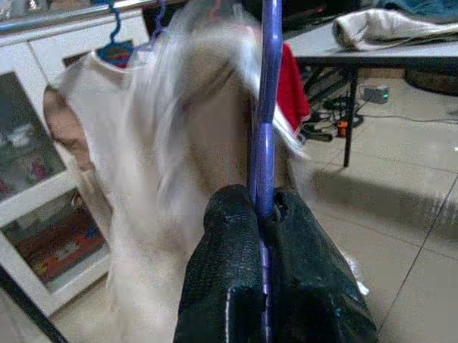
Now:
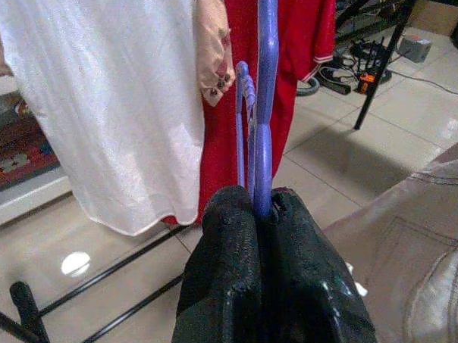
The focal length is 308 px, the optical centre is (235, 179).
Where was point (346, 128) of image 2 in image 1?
[337, 167]
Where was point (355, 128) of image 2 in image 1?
[344, 166]
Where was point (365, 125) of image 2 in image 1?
[352, 162]
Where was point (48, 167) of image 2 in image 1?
[93, 250]
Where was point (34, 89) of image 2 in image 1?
[108, 175]
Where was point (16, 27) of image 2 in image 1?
[99, 137]
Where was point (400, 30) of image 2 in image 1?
[355, 84]
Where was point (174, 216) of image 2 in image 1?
hidden
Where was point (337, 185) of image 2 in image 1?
[342, 215]
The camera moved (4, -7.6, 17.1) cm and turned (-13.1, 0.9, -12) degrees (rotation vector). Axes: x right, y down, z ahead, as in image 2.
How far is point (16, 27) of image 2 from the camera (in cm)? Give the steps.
Match in image 1: (99, 137)
Lens distortion: too large to triangulate
Depth by eye ~ 39.2 cm
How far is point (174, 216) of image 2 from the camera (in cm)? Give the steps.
Match in image 1: hidden, so can't triangulate
Depth by eye ~ 72.7 cm
